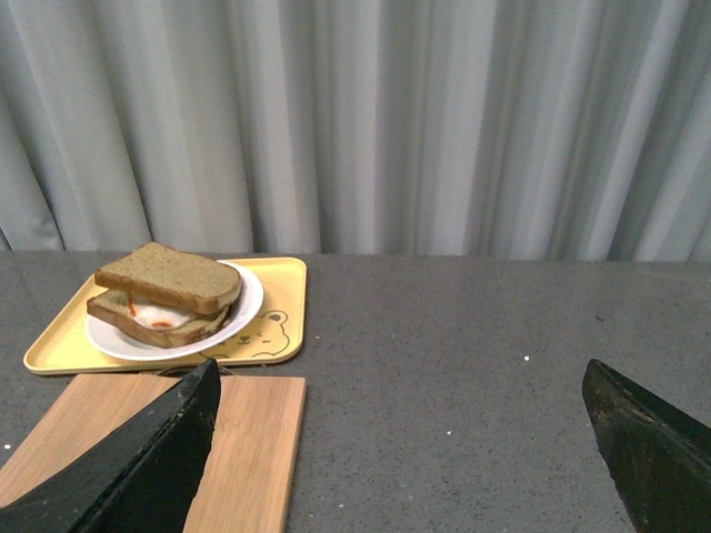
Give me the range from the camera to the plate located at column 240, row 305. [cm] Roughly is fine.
roughly 53 cm
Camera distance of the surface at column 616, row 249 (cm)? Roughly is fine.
roughly 72 cm
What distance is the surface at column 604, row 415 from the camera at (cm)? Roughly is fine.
roughly 9 cm
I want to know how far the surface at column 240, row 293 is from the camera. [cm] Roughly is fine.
roughly 55 cm
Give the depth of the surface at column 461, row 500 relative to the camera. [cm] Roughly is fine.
roughly 35 cm
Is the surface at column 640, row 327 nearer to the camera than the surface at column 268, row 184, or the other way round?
the surface at column 640, row 327
